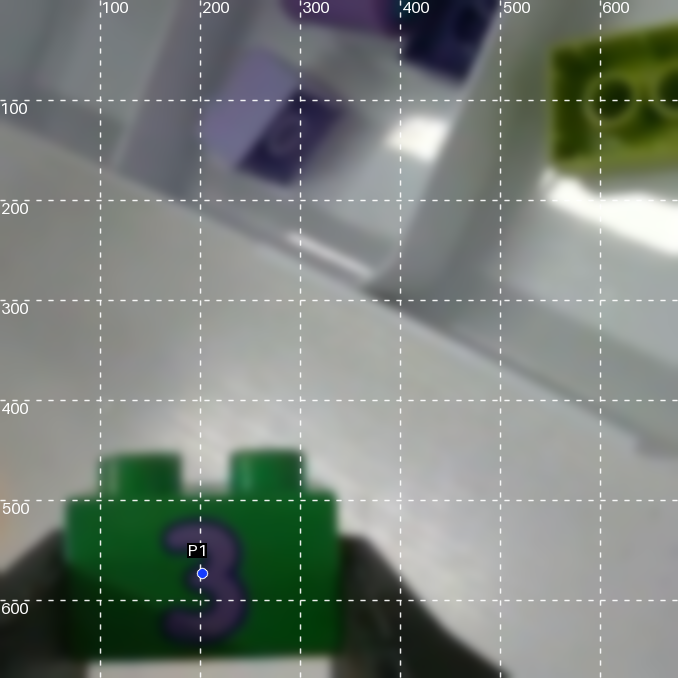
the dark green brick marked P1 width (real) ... 2 cm
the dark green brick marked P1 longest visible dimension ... 3 cm
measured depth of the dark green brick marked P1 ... 14 cm
